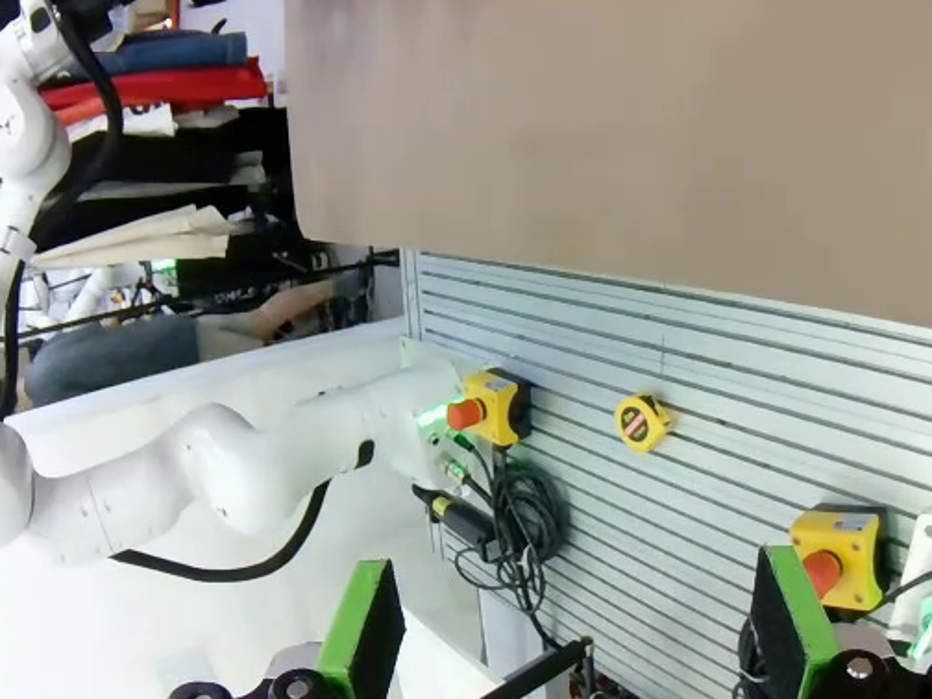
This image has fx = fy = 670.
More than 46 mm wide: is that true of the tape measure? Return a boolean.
True
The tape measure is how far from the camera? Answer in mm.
706
